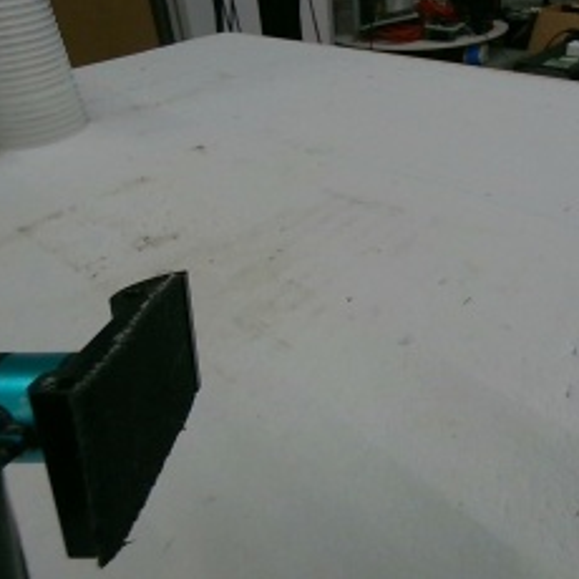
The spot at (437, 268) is 0.0 inches above the table.
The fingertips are 2.1 inches off the table.
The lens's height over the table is 5.0 inches.
